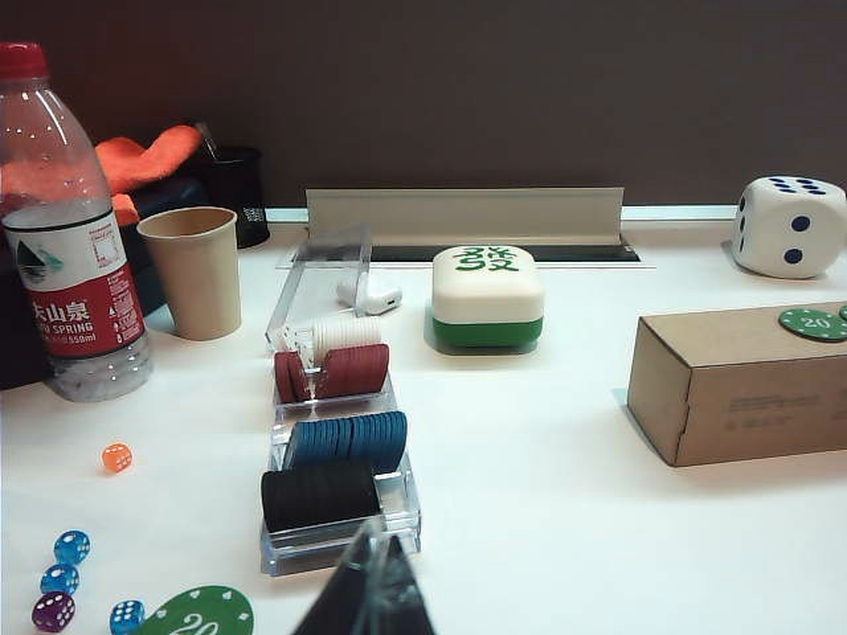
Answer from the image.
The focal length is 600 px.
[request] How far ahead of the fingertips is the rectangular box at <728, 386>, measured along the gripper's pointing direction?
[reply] 208 millimeters
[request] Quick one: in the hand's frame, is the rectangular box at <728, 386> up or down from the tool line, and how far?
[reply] Down by 113 millimeters
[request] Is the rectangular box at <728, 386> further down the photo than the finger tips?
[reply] No
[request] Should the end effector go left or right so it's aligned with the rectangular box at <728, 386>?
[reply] Right
